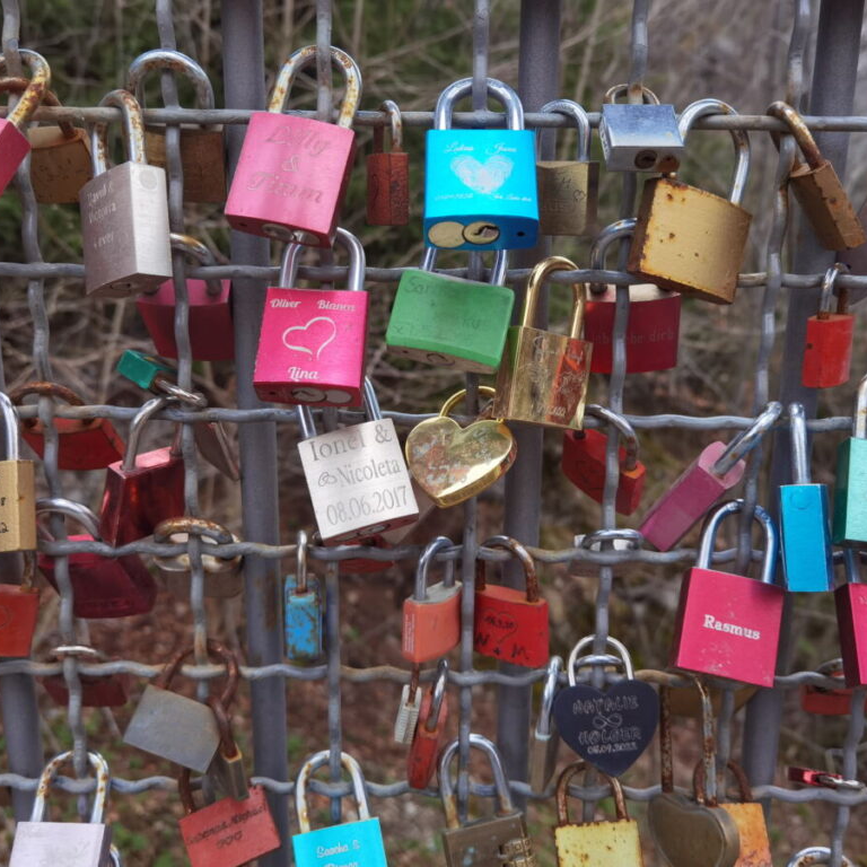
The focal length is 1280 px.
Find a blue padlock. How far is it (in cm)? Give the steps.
Pixel: (804, 519)
Opposite edges: (795, 403), (811, 590)
Size in the image = √((811 - 795)² + (590 - 403)²) = 188 px
Physical size ≈ 6.5 cm
Depth = focal length · physical size / size in the image = 1280 · 6.5 / 188 = 44.3 cm
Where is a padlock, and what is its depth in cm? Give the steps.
Pixel: (125, 212)
Opposite edges: (121, 90), (125, 296)
Size in the image = √((125 - 121)² + (296 - 90)²) = 206 px
Physical size ≈ 6.9 cm
Depth = focal length · physical size / size in the image = 1280 · 6.9 / 206 = 42.9 cm
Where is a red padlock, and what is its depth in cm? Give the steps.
Pixel: (728, 611)
Opposite edges: (726, 677), (738, 499)
Size in the image = √((738 - 726)² + (677 - 499)²) = 178 px
Physical size ≈ 6.3 cm
Depth = focal length · physical size / size in the image = 1280 · 6.3 / 178 = 45.3 cm
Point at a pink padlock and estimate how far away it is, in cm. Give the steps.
Pixel: (295, 163)
Opposite edges: (270, 237), (332, 47)
Size in the image = √((332 - 270)² + (237 - 47)²) = 200 px
Physical size ≈ 6.5 cm
Depth = focal length · physical size / size in the image = 1280 · 6.5 / 200 = 41.6 cm
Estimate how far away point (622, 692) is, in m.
0.47
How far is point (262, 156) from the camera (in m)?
0.42
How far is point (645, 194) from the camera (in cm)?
43.3
